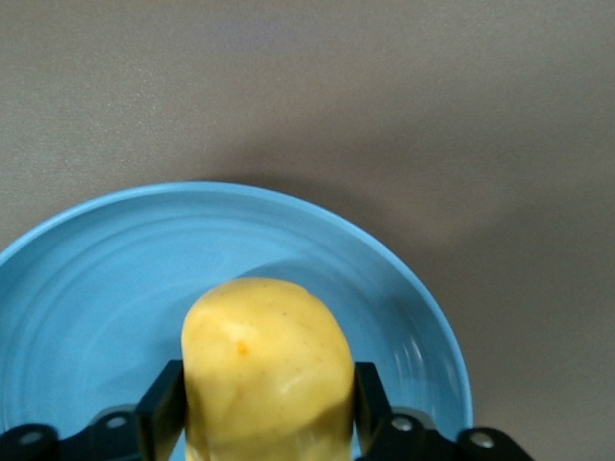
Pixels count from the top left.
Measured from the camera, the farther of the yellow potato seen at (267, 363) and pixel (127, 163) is pixel (127, 163).
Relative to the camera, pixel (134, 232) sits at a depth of 15.2 cm.
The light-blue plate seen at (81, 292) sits 15.8 cm from the camera.
